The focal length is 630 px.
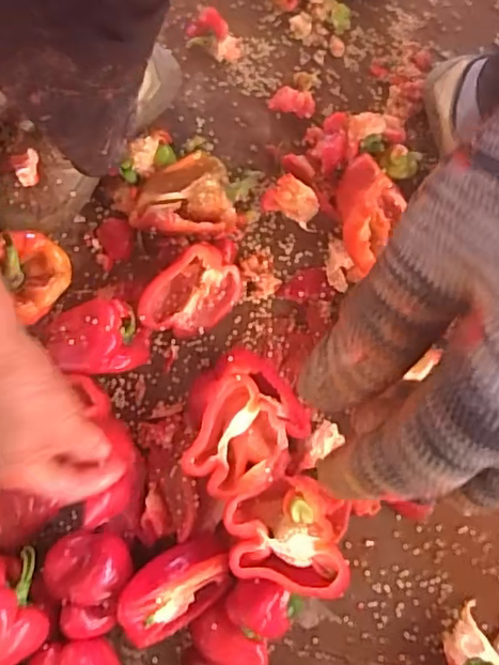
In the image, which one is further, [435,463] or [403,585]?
[403,585]

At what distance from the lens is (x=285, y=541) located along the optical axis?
1.865ft

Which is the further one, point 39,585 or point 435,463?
point 39,585

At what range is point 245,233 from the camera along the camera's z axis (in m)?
0.661

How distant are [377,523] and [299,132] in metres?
0.408

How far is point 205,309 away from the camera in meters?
0.651

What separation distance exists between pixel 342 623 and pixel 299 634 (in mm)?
43

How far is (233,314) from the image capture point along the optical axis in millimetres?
658

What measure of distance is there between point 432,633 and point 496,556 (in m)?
0.096

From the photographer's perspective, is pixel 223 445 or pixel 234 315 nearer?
pixel 223 445

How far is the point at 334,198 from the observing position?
649mm

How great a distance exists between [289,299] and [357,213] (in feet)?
0.383

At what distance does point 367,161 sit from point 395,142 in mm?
43

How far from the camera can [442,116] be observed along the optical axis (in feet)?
1.970

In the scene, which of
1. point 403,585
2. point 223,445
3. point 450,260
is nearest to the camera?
point 450,260

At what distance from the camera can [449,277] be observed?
142mm

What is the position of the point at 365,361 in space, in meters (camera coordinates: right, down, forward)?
(0.029, 0.007, 0.160)

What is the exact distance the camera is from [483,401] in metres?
0.139

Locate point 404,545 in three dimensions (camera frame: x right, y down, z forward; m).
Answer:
(0.153, 0.205, 0.650)

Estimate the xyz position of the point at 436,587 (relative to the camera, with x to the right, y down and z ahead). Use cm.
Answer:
(18.3, 24.3, 65.0)

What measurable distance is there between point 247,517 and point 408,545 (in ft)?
0.557

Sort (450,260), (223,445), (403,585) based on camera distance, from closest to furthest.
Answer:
1. (450,260)
2. (223,445)
3. (403,585)

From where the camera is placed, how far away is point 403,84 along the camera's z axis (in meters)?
0.657
